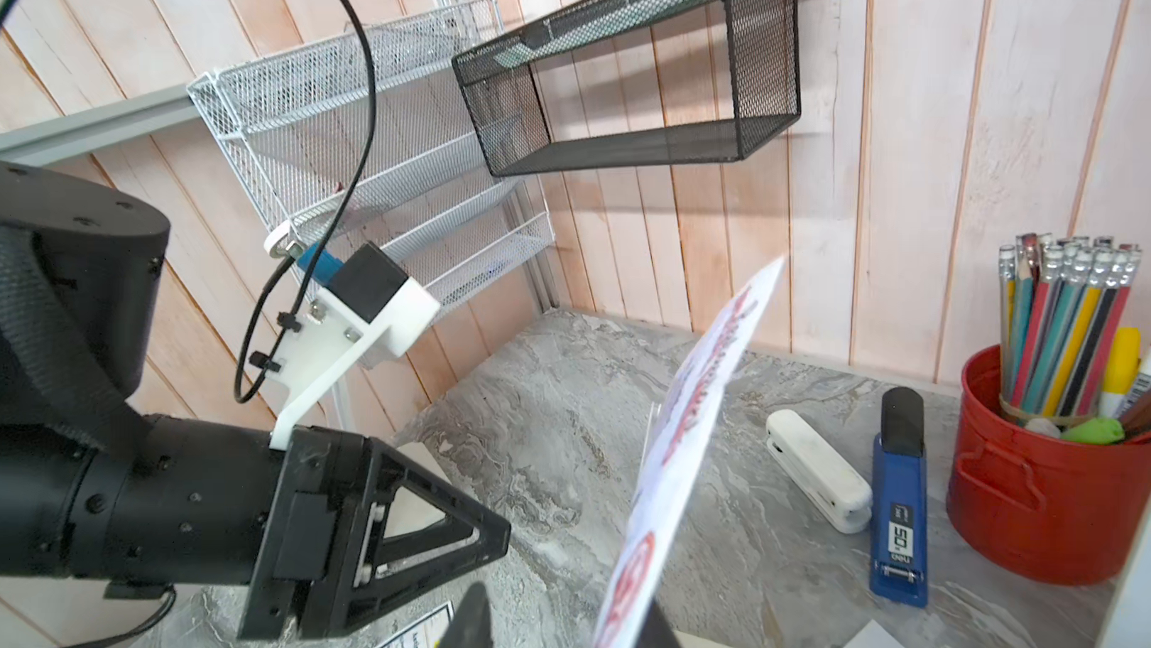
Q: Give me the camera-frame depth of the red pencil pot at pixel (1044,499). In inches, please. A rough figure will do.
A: 11 in
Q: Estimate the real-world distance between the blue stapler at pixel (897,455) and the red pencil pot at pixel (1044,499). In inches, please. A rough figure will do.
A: 3 in
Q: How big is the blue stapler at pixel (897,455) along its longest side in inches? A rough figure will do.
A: 6 in
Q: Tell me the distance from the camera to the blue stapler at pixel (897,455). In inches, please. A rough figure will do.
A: 14 in
